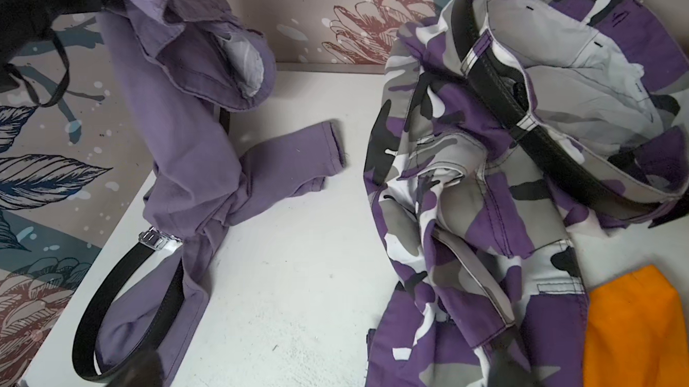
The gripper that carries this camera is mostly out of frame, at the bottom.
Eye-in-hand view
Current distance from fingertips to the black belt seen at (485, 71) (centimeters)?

About 31.1 cm.

